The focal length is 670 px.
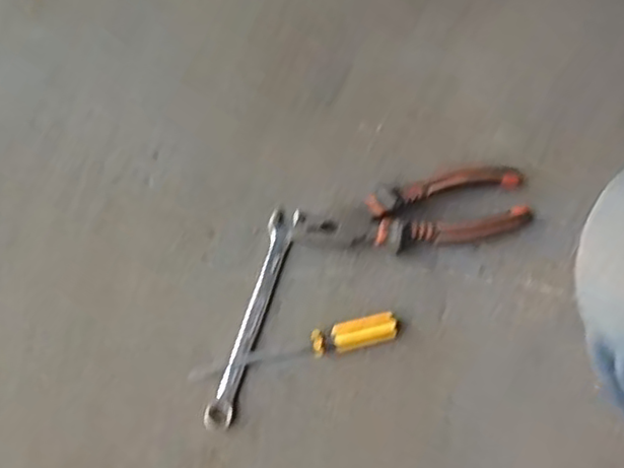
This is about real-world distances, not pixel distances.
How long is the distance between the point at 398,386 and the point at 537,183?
0.21 meters

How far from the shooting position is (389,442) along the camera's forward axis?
1.752 ft

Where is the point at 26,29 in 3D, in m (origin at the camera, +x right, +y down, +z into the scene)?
(-0.252, -0.181, 0.574)

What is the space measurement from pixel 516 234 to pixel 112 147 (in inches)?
13.77

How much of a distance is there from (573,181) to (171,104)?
35.0 cm

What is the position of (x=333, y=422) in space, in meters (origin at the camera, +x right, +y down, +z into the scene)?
(0.016, 0.149, 0.531)

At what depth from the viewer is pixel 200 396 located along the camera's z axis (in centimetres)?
52.8

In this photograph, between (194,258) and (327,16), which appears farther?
(327,16)

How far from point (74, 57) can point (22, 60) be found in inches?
1.75

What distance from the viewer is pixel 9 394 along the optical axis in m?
0.52

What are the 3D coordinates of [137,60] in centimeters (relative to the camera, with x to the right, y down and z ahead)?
(-15.7, -15.6, 59.1)

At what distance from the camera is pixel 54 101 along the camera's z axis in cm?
56.9

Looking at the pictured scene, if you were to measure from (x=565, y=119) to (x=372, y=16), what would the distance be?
0.19 meters

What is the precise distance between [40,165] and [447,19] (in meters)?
0.38

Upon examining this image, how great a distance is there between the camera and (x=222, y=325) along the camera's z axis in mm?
541

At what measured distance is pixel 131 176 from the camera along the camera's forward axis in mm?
564

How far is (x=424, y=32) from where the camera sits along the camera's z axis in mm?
606

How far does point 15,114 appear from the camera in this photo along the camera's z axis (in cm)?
56.2

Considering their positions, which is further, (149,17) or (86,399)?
(149,17)

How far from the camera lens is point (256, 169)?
0.58 meters

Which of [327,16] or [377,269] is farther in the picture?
[327,16]
